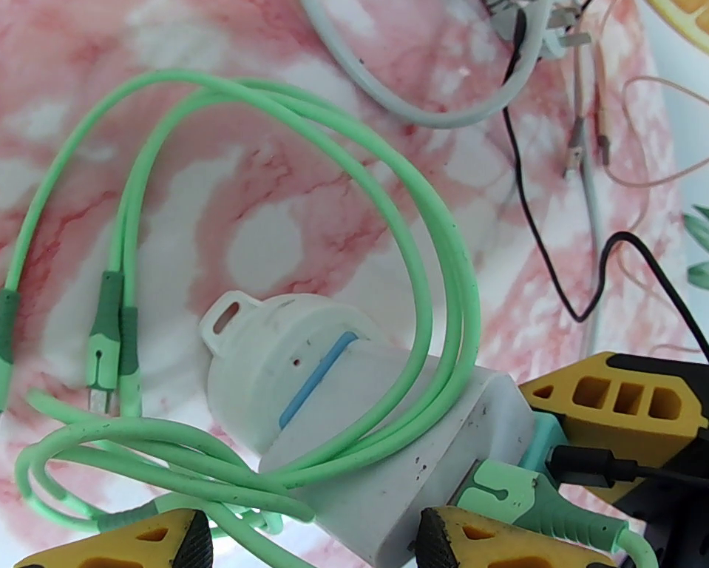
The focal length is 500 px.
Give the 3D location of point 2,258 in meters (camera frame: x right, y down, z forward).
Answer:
(-0.091, -0.007, 0.106)

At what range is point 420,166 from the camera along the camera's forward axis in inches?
7.61

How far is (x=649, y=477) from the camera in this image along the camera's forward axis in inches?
4.37

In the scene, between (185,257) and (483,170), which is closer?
(185,257)

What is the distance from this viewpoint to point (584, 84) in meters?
0.289

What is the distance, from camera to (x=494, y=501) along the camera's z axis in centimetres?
9.1

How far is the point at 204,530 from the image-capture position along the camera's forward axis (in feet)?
0.277

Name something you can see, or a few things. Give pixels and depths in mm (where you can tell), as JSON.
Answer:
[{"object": "white power strip", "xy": [369, 488], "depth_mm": 94}, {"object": "grey cord", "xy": [324, 30]}, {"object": "green cable", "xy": [443, 251]}]

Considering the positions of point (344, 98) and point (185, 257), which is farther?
point (344, 98)

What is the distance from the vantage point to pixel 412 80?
189 mm

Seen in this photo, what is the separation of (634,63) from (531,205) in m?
0.258

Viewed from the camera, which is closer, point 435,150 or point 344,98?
point 344,98

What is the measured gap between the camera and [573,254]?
10.85 inches

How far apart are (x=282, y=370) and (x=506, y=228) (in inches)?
5.91

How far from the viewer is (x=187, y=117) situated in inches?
5.34

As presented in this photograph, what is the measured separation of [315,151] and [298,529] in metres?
0.135

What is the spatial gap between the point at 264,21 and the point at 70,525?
169 millimetres

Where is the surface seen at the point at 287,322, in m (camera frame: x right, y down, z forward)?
(-0.017, 0.010, 0.126)
